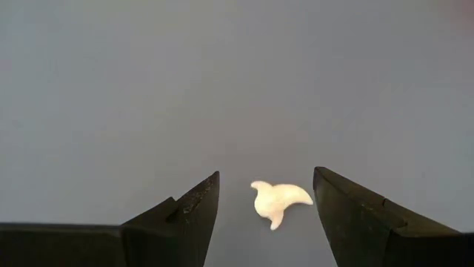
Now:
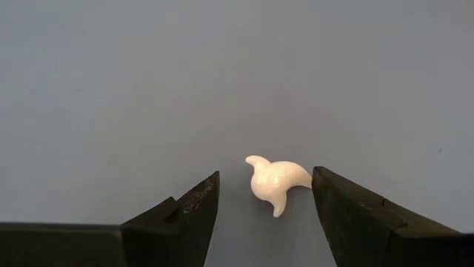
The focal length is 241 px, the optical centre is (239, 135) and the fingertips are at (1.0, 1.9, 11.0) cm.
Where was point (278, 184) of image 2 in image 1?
[278, 201]
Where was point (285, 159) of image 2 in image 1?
[285, 180]
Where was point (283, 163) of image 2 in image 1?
[283, 185]
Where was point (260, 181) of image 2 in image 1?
[262, 200]
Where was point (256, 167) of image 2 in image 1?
[260, 190]
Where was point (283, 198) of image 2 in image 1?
[281, 213]
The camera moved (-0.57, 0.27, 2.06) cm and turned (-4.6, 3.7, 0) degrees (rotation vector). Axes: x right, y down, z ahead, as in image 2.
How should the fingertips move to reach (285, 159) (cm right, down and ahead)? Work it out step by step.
Match in image 1: (285, 180)
Lens distortion: small
Without the rotation = (285, 180) rotated by (4.6, -3.7, 0) degrees = (269, 160)
Shift in x = 269 - 285 = -16 px
Pixels from centre = 269 - 239 = 30 px
Depth = (focal length * move right - pixels from centre * move ahead) / shift = (241 * (-0.57) - 30 * 2.06) / (-16) = (-137.37 - 61.8) / (-16) = -199.17 / (-16) = 12.4 cm
Right of the camera = (x - centre x) * depth / focal length = (285 - 239) * 12.4 / 241 = 2.4 cm
Down from the camera = (y - centre y) * depth / focal length = (159 - 135) * 12.4 / 241 = 1.2 cm
Offset = (right, down, depth) - fingertips = (2.4, 1.2, 12.4) - (1.0, 1.9, 11.0) = (1.4, -0.7, 1.4) cm
Is that point where the fingertips would close? no
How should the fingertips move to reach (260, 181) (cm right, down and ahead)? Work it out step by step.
Match in image 1: (262, 200)
Lens distortion: small
Without the rotation = (262, 200) rotated by (4.6, -3.7, 0) degrees = (246, 179)
Shift in x = 246 - 260 = -14 px
Pixels from centre = 246 - 239 = 7 px
Depth = (focal length * move right - pixels from centre * move ahead) / shift = (241 * (-0.57) - 7 * 2.06) / (-14) = (-137.37 - 14.42) / (-14) = -151.79 / (-14) = 10.8 cm
Right of the camera = (x - centre x) * depth / focal length = (260 - 239) * 10.8 / 241 = 0.9 cm
Down from the camera = (y - centre y) * depth / focal length = (181 - 135) * 10.8 / 241 = 2.1 cm
Offset = (right, down, depth) - fingertips = (0.9, 2.1, 10.8) - (1.0, 1.9, 11.0) = (-0.1, 0.2, -0.2) cm
Is that point where the fingertips would close? yes
